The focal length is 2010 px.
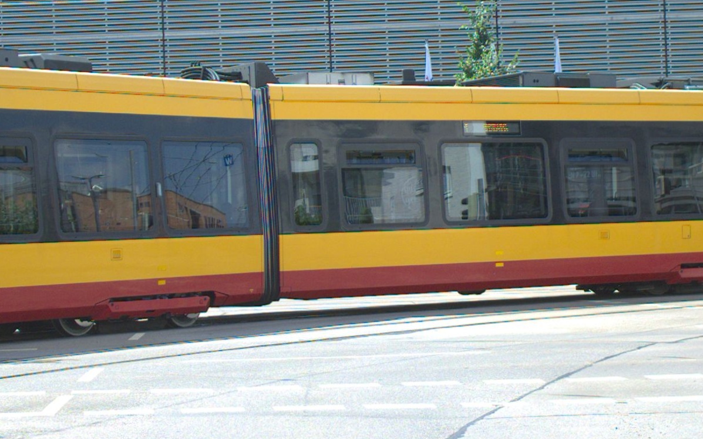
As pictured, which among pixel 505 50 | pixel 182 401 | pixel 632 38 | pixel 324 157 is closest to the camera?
pixel 182 401

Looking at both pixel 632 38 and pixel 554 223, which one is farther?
pixel 632 38

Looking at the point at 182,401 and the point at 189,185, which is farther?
the point at 189,185

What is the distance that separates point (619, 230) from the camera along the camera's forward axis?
103 feet

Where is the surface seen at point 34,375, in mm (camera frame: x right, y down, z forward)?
(-2956, 1449, 18739)

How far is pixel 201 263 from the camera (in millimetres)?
26450

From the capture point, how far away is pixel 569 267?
30.8 m

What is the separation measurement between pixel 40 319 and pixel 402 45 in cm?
4144

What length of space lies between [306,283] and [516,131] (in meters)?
4.33

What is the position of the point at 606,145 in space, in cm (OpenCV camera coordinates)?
(395, -114, 3132)

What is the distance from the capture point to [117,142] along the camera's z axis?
83.4 ft

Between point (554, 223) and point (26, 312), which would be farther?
point (554, 223)

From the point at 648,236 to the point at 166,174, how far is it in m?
7.78

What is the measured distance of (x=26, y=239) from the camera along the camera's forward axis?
78.1 feet

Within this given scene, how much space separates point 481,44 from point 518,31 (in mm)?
1236

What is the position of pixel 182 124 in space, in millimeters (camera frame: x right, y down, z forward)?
(-2205, -1235, 26307)

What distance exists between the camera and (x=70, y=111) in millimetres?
24619

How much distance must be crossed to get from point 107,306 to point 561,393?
10.0 m

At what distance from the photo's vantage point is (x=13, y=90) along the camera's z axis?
2384cm

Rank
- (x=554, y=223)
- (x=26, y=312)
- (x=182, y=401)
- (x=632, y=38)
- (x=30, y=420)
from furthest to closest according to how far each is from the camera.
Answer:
1. (x=632, y=38)
2. (x=554, y=223)
3. (x=26, y=312)
4. (x=182, y=401)
5. (x=30, y=420)

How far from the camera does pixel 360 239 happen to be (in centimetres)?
2875

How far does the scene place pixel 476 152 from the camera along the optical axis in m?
32.8

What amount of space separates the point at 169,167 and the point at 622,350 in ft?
34.8
